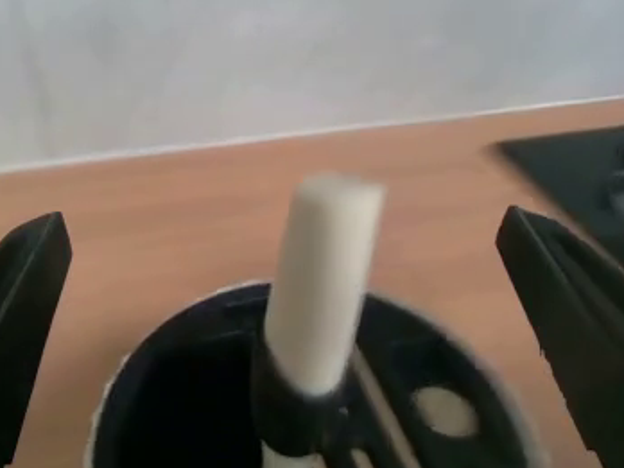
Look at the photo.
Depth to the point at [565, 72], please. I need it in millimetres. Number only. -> 851
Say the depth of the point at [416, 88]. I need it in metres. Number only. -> 0.778
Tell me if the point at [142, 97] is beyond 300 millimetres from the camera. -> yes
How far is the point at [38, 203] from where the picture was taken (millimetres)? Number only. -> 564
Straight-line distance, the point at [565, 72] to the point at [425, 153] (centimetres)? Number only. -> 26.4
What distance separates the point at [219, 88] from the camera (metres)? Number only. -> 0.676
